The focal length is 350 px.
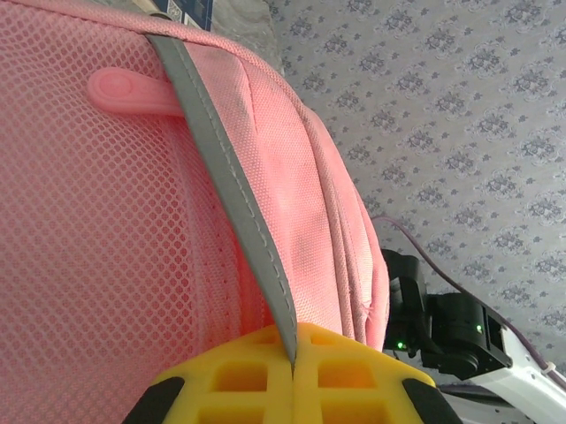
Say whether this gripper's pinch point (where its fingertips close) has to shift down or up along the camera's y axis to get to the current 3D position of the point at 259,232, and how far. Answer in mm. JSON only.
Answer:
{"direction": "up", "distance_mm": 30}

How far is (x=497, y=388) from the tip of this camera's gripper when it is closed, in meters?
0.370

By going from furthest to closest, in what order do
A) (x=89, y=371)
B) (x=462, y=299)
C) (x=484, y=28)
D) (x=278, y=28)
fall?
(x=278, y=28)
(x=484, y=28)
(x=462, y=299)
(x=89, y=371)

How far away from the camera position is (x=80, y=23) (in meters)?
0.091

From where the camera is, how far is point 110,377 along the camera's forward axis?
3.31 inches

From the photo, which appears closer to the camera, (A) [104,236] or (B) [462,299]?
(A) [104,236]

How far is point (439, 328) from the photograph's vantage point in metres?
0.358

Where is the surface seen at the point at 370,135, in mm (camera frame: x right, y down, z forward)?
(187, -161, 726)

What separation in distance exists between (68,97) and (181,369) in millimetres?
73

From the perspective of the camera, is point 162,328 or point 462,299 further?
point 462,299

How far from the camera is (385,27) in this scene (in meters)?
0.659

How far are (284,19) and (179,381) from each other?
0.800m

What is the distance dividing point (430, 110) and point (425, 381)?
69.9 cm

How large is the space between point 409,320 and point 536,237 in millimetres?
465

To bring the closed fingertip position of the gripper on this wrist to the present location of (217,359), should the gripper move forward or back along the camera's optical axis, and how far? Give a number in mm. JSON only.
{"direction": "back", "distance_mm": 22}

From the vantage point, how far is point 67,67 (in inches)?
3.51

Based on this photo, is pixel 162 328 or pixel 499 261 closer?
pixel 162 328

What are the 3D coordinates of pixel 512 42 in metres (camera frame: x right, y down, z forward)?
(0.394, -0.288, 0.584)

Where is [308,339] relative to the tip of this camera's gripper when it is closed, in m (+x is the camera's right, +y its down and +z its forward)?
(0.004, -0.005, -0.013)

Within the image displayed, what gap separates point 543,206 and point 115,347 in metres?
0.766

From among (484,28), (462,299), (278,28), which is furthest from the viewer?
(278,28)

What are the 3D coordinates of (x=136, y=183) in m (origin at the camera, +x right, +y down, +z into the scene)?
(-0.038, -0.008, 0.091)

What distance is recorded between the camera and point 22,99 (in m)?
0.085

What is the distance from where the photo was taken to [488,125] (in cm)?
63.5

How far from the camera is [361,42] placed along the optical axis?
684 millimetres

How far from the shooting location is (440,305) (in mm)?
370

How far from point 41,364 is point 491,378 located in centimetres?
40.3
